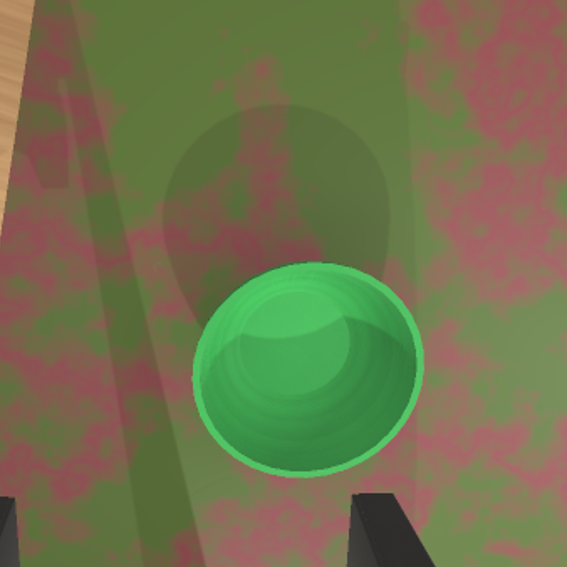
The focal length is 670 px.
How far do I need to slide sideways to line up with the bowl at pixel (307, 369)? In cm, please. Right: 5.5 centimeters
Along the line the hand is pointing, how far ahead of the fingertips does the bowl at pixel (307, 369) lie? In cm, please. Roughly 14.3 centimeters
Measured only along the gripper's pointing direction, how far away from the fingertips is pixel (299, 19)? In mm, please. Roughly 149 millimeters
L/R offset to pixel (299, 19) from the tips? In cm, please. Right: 4.7 centimeters
